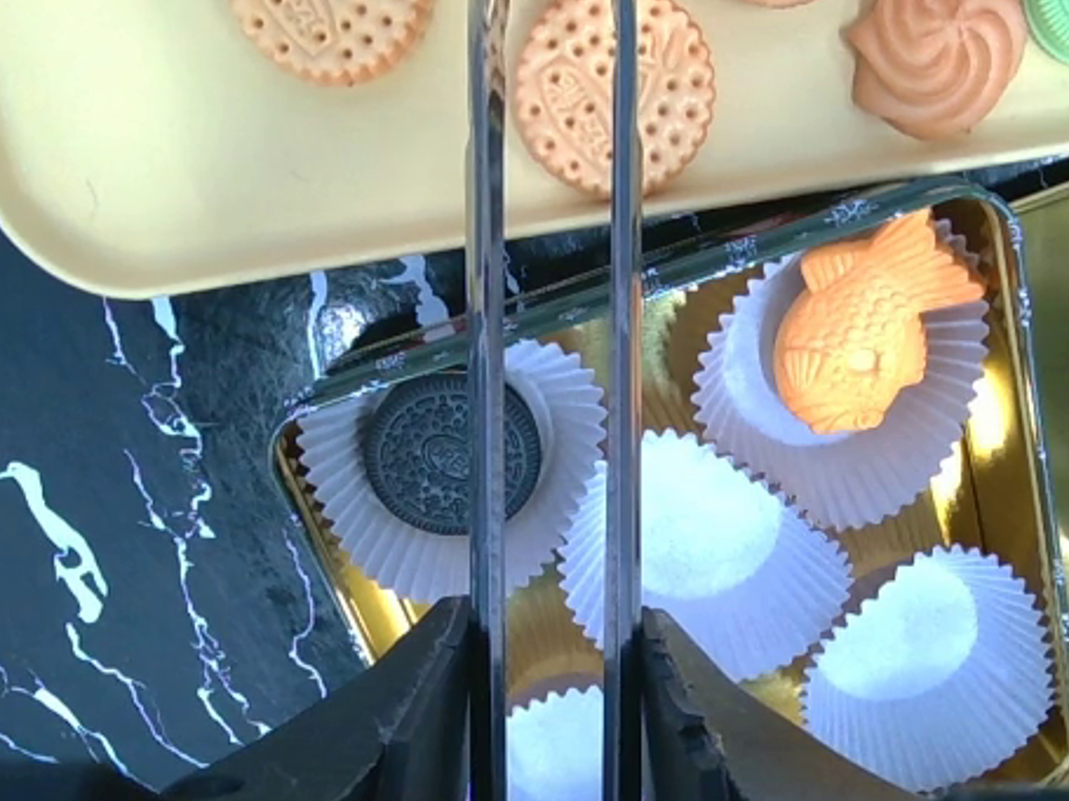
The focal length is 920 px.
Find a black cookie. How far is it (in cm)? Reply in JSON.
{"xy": [417, 440], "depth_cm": 23.8}
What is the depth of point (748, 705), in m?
0.10
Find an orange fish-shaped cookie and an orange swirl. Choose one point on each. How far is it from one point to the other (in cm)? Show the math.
Orange fish-shaped cookie: pixel (851, 341), depth ≈ 22.2 cm
Orange swirl: pixel (938, 41), depth ≈ 20.9 cm
Gap in the image plane ≈ 6.9 cm
Depth gap = 22.2 - 20.9 = 1.3 cm
Straight-line distance = sqrt(gap in the image plane^2 + depth gap^2) = sqrt(6.9^2 + 1.3^2) = 7.0 cm
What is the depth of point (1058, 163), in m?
0.23
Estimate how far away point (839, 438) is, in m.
0.24
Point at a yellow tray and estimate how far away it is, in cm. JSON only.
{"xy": [151, 158], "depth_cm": 22.7}
